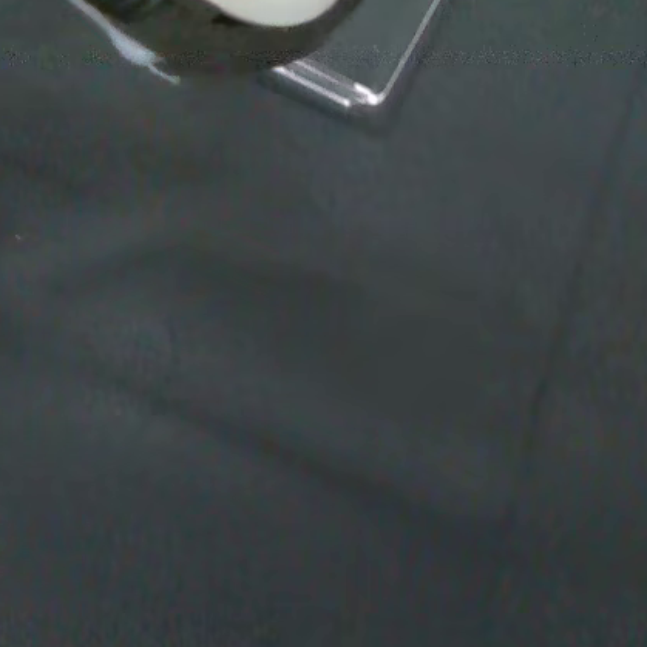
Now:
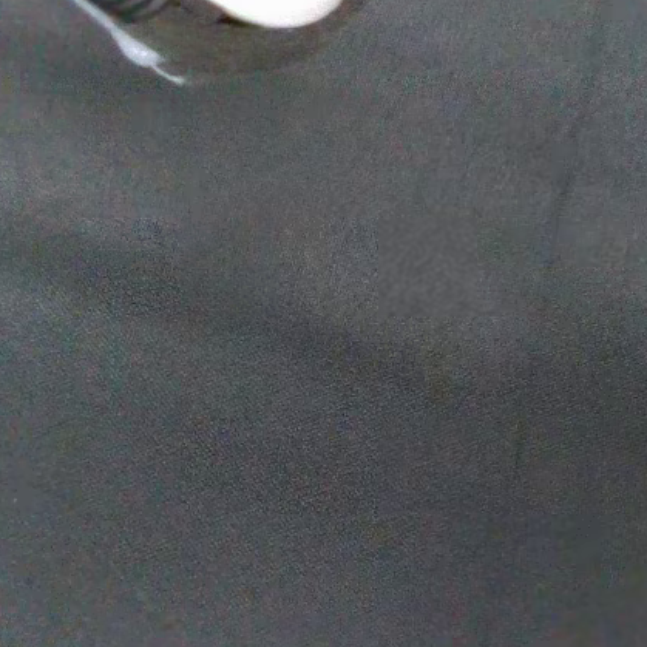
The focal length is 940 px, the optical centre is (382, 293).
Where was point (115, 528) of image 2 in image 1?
[214, 596]
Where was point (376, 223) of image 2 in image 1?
[406, 397]
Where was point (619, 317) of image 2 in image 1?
[568, 483]
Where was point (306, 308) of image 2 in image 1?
[354, 453]
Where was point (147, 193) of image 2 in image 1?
[253, 361]
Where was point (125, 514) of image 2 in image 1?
[222, 587]
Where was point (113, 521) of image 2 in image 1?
[214, 591]
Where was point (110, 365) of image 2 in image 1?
[219, 480]
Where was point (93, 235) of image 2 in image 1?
[215, 387]
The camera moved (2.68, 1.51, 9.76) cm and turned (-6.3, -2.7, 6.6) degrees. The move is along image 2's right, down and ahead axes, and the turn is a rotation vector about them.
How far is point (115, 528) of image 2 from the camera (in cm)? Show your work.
In image 1: (214, 596)
Lens distortion: small
Corrected for the turn = (214, 596) rotated by (6.3, 2.7, -6.6) degrees = (292, 498)
Shift in x = 292 - 115 = 177 px
Pixels from centre = 292 - 382 = -90 px
Depth = (focal length * move right - pixels from centre * move ahead) / shift = (940 * 2.68 - (-90) * 9.76) / 177 = (2519.2 - (-878.4)) / 177 = 3397.6 / 177 = 19.2 cm
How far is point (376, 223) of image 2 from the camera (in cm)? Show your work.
In image 1: (406, 397)
Lens distortion: small
Corrected for the turn = (406, 397) rotated by (6.3, 2.7, -6.6) degrees = (456, 288)
Shift in x = 456 - 376 = 80 px
Pixels from centre = 456 - 382 = 74 px
Depth = (focal length * move right - pixels from centre * move ahead) / shift = (940 * 2.68 - 74 * 9.76) / 80 = (2519.2 - 722.24) / 80 = 1796.96 / 80 = 22.5 cm
